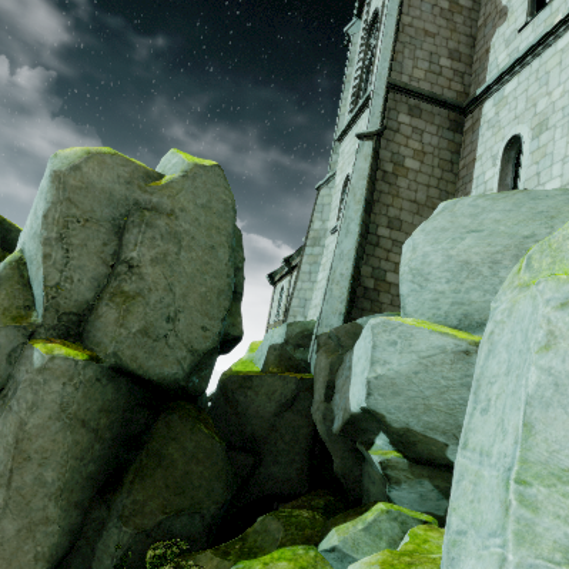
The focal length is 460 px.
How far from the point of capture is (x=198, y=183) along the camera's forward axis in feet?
34.4

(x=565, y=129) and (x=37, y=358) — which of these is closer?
(x=37, y=358)

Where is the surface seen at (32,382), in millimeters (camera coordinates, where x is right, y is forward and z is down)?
(-4173, 7414, 1651)

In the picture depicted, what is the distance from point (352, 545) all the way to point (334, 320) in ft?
22.8

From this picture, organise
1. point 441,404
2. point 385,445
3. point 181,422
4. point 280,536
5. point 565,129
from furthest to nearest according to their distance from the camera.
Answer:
point 565,129 → point 181,422 → point 385,445 → point 280,536 → point 441,404

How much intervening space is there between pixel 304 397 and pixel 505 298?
9253 mm

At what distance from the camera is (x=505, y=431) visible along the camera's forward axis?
8.03ft

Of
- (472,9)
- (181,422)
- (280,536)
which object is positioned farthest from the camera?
(472,9)

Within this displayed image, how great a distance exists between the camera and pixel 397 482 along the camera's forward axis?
24.7 ft

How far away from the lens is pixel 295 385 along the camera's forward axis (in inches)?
466

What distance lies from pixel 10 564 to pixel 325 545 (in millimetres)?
5281

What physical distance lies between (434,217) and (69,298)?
7.24 metres

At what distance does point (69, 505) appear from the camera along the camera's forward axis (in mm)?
7657

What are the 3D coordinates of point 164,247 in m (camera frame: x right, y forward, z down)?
(-2.45, 9.42, -0.71)

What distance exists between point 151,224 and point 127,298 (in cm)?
162

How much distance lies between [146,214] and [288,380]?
5621 millimetres

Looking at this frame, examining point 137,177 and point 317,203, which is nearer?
point 137,177

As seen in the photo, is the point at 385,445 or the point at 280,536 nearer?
the point at 280,536

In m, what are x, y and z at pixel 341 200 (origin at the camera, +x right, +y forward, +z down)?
(2.09, 17.16, -3.01)

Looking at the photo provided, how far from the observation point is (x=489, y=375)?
9.50 feet

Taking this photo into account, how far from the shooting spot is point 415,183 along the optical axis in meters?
15.1

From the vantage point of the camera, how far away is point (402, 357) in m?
7.25

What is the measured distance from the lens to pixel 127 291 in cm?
883
